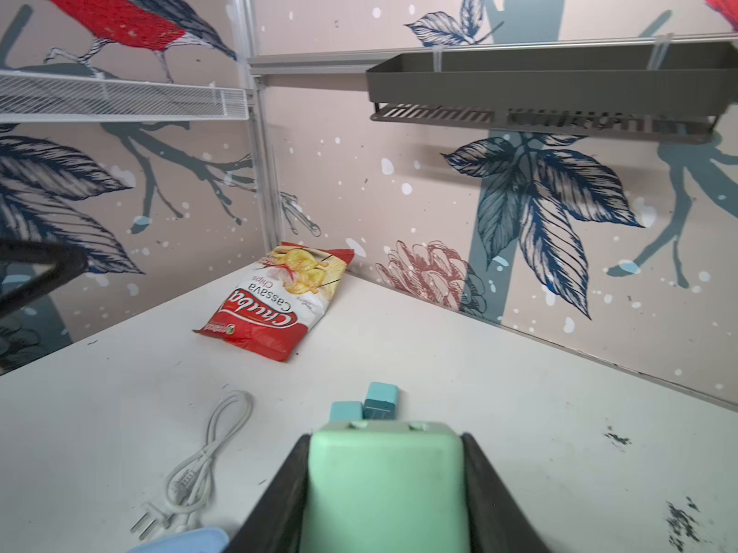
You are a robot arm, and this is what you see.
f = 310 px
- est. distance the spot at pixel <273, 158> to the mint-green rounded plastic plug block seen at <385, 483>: 85.1 cm
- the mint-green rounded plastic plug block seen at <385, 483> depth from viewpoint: 7.6 cm
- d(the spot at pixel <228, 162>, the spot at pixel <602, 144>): 75.5 cm
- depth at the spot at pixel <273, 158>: 81.8 cm
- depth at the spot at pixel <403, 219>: 67.2 cm
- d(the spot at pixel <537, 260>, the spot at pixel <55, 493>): 70.2 cm
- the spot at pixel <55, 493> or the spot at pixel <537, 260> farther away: The spot at pixel <537, 260>
